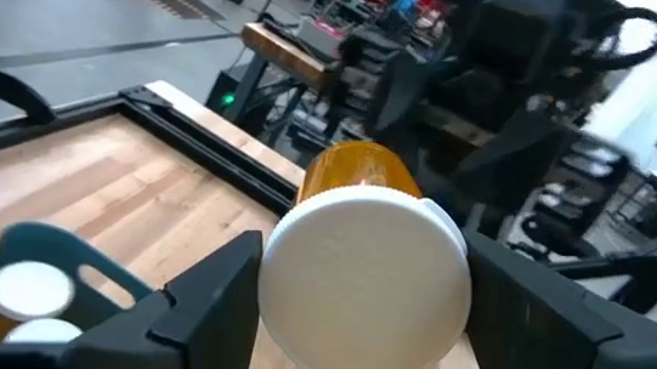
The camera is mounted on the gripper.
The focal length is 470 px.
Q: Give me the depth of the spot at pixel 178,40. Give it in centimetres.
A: 394.1 centimeters.
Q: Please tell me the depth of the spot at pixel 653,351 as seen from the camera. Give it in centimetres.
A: 5.8 centimeters.
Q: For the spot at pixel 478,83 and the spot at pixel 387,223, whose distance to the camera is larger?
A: The spot at pixel 478,83.
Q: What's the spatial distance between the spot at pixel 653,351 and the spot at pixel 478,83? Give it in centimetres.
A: 25.2 centimeters.
